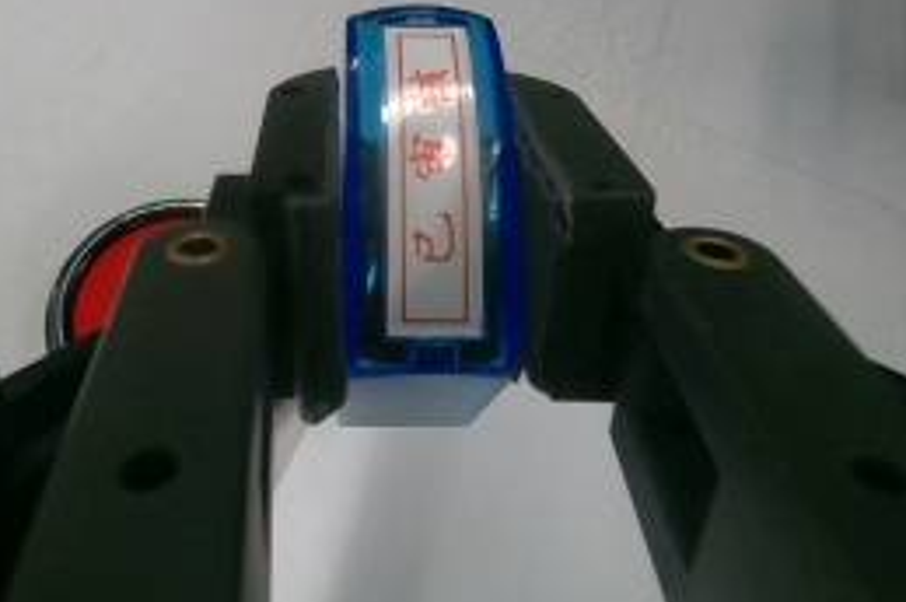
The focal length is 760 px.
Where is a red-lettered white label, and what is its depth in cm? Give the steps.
Pixel: (432, 194)
Endpoints: (433, 29), (433, 334)
Size in the image = 334 − 29 = 305 px
True size ≈ 3.9 cm
Depth = focal length × true size ÷ size in the image = 760 × 3.9 ÷ 305 = 9.7 cm
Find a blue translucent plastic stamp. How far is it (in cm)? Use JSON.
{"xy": [432, 250], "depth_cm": 9.3}
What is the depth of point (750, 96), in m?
0.291
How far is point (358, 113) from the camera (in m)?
0.097
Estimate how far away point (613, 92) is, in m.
0.282
